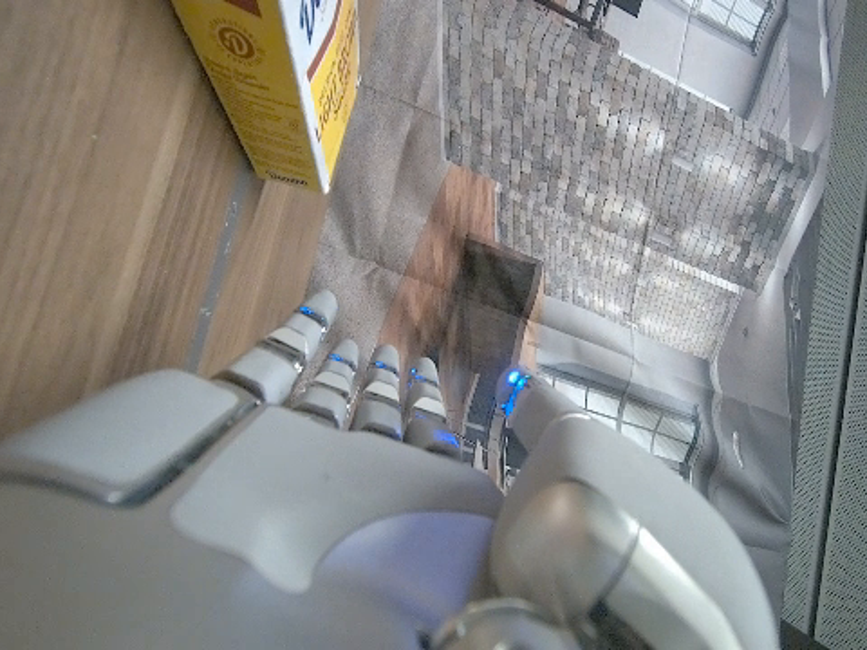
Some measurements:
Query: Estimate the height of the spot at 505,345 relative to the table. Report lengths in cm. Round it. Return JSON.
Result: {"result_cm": 28}
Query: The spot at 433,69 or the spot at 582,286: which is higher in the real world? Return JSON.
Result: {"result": "spot at 582,286"}
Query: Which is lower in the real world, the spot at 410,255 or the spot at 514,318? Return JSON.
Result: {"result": "spot at 410,255"}
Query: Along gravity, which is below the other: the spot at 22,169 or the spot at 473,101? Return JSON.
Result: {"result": "spot at 22,169"}
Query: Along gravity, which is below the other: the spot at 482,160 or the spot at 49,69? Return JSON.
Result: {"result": "spot at 49,69"}
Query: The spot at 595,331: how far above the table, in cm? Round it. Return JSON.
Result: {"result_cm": 41}
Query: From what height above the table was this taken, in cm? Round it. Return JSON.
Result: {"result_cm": 11}
